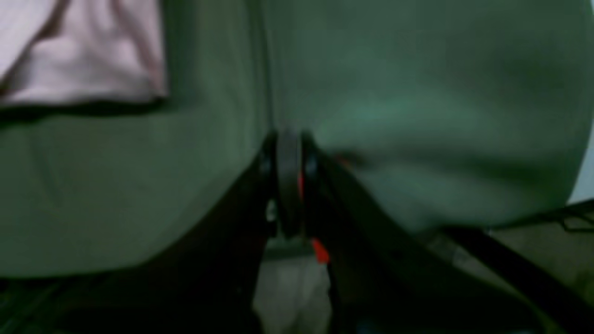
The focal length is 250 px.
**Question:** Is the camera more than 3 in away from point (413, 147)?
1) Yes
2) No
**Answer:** 1) Yes

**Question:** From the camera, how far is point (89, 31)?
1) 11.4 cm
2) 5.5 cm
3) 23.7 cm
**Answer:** 1) 11.4 cm

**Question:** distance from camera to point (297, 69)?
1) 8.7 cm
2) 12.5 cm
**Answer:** 2) 12.5 cm

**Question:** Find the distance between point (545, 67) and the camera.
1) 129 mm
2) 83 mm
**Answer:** 1) 129 mm

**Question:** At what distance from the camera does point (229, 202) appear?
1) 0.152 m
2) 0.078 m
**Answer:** 2) 0.078 m

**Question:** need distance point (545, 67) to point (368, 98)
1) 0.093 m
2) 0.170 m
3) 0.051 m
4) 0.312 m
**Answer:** 1) 0.093 m

